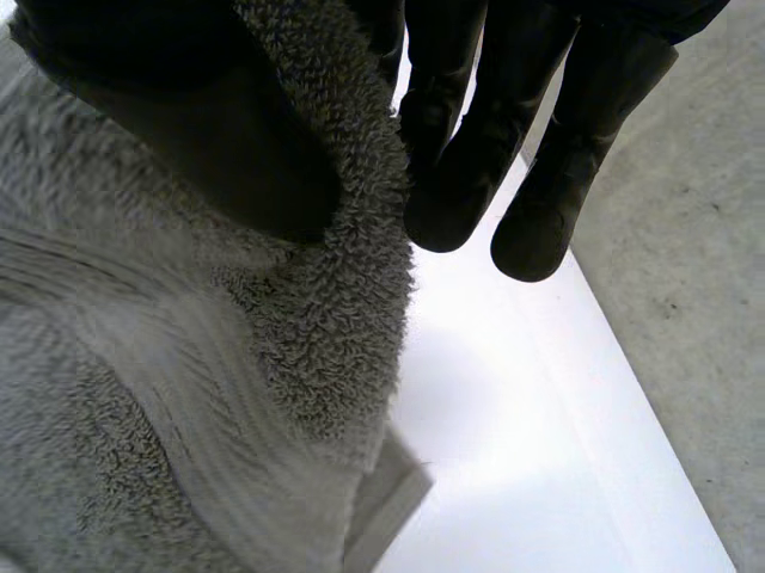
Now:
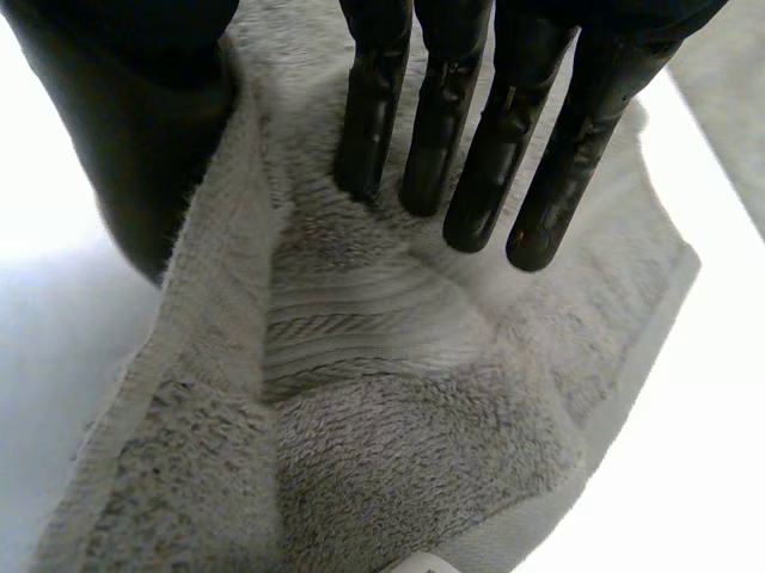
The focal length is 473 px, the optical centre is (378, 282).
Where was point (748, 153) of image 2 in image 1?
[601, 265]
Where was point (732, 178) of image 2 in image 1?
[591, 284]
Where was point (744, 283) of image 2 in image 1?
[586, 378]
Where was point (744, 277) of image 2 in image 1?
[587, 373]
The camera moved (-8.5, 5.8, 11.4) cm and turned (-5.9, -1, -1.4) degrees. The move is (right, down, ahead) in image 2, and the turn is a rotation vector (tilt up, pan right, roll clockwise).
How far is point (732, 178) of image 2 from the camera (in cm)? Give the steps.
In image 1: (591, 284)
Lens distortion: small
With the camera's turn undone = (591, 284) rotated by (5.9, 1, 1.4) degrees = (602, 240)
Disparity in x = 602 - 732 = -130 px
Pixels from centre = 602 - 378 = 224 px
Depth = (focal length · move right - pixels from centre · move ahead) / disparity = (473 · (-8.5) - 224 · 11.4) / (-130) = (-4020.5 - 2553.6) / (-130) = -6574.1 / (-130) = 50.6 cm
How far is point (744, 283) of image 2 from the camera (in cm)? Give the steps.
In image 1: (586, 378)
Lens distortion: small
With the camera's turn undone = (586, 378) rotated by (5.9, 1, 1.4) degrees = (591, 334)
Disparity in x = 591 - 744 = -153 px
Pixels from centre = 591 - 378 = 213 px
Depth = (focal length · move right - pixels from centre · move ahead) / disparity = (473 · (-8.5) - 213 · 11.4) / (-153) = (-4020.5 - 2428.2) / (-153) = -6448.7 / (-153) = 42.1 cm
